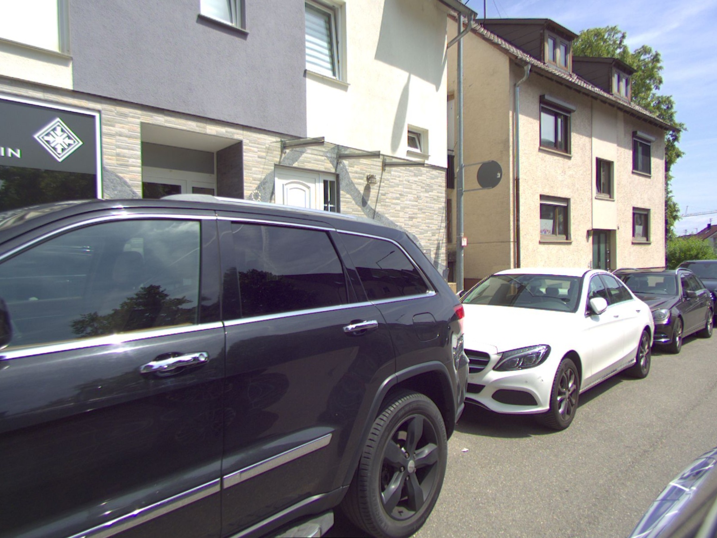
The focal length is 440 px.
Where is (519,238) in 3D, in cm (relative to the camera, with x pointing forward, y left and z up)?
(1282, -447, 81)

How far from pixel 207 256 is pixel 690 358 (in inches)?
329

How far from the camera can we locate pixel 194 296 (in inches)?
128

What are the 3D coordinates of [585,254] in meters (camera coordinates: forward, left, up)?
(15.66, -7.64, 0.48)

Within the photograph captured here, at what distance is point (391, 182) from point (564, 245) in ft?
27.1

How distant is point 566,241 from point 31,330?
1499cm

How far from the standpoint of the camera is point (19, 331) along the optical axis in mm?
2513

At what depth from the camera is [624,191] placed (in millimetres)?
17658

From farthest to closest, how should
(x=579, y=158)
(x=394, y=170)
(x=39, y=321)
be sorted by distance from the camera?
(x=579, y=158), (x=394, y=170), (x=39, y=321)

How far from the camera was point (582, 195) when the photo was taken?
50.9 feet

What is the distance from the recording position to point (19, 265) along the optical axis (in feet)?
4.38

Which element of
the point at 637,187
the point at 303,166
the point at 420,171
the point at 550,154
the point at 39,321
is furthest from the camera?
the point at 637,187

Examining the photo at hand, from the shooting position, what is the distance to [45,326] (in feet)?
8.48

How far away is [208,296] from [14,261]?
2025 mm

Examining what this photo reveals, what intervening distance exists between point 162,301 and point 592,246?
52.5 feet

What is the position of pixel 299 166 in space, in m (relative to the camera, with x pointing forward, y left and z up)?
(7.32, 0.99, 1.64)

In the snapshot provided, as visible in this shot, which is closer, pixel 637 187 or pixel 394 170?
pixel 394 170

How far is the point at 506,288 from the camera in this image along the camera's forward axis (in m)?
6.65

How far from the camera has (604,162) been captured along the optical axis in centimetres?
1767

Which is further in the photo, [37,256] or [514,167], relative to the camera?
[514,167]

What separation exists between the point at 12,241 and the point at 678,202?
36.2 metres

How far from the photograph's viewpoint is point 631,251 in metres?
18.2

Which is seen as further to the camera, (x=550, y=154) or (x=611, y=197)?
(x=611, y=197)
